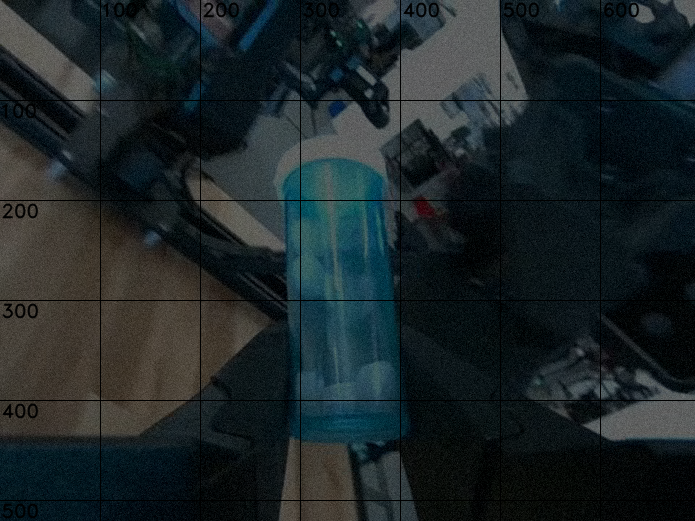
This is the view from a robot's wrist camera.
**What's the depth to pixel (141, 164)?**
Approximately 0.427 m.

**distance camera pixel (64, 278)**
Approximately 0.346 m.

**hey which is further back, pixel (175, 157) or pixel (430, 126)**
Pixel (430, 126).

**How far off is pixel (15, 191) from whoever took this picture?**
Approximately 0.352 m.

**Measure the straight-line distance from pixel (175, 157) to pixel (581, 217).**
Approximately 0.377 m.

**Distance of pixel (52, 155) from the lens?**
Approximately 0.405 m.

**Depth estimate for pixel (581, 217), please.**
Approximately 0.159 m.

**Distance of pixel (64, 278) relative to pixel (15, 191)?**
Approximately 0.084 m.

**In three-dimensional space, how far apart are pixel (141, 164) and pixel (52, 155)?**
Approximately 0.078 m.

